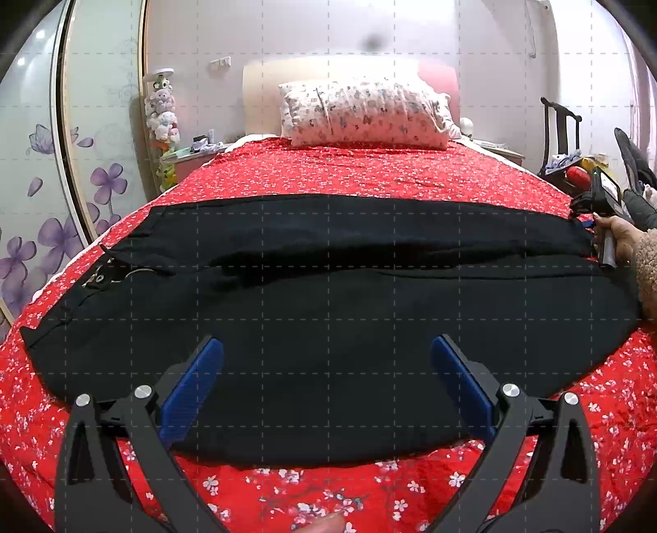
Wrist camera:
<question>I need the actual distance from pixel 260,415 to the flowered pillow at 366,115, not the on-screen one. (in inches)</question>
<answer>41.2</answer>
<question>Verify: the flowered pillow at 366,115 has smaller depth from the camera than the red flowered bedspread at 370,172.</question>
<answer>no</answer>
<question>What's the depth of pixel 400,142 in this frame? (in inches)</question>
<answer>36.7</answer>
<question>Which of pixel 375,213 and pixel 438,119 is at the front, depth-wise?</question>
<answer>pixel 375,213</answer>
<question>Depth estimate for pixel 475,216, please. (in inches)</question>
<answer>13.5</answer>
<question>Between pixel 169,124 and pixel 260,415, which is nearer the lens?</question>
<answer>pixel 260,415</answer>
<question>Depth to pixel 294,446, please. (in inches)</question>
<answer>4.2</answer>
